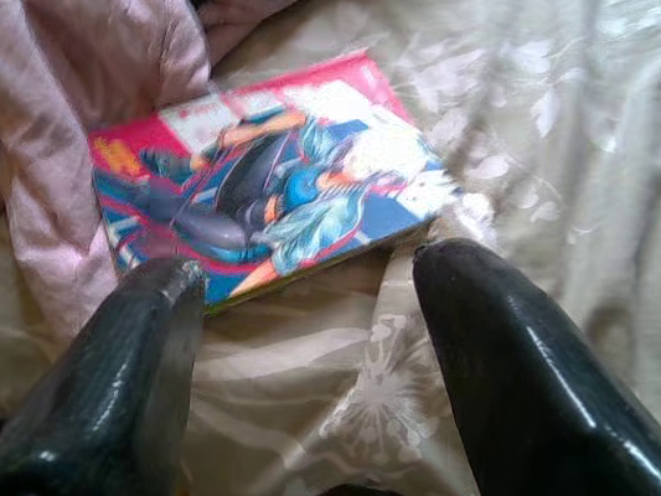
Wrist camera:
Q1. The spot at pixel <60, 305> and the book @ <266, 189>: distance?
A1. 14.4 cm

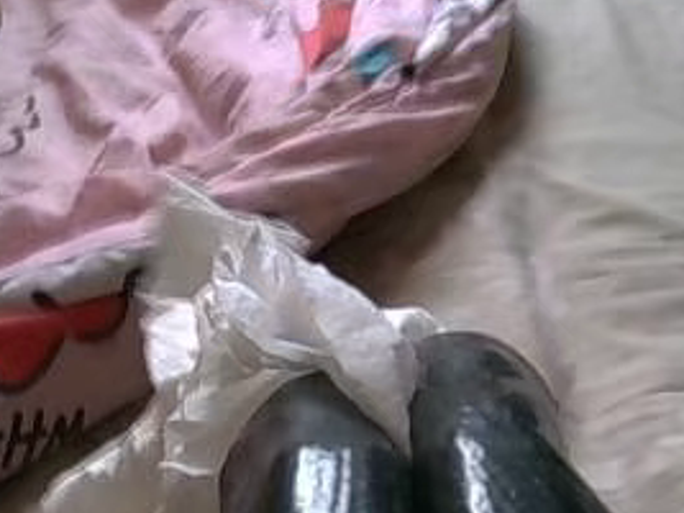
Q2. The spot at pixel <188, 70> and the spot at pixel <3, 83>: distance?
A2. 12.3 cm

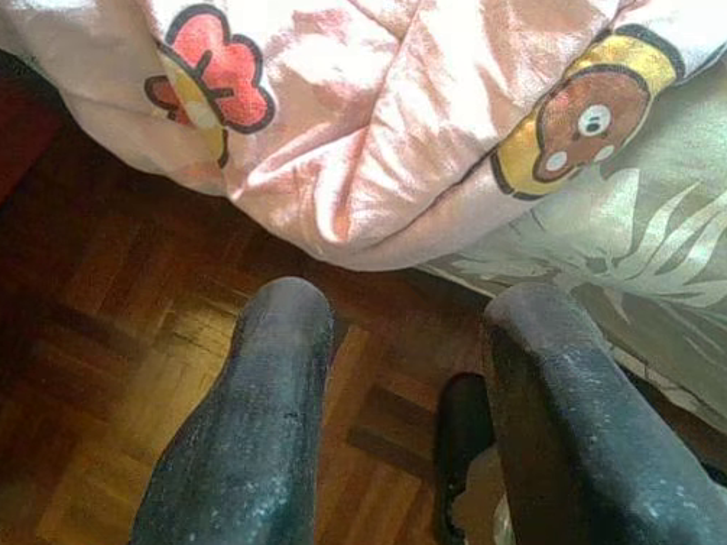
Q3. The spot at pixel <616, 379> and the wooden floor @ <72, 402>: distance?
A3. 71.9 cm

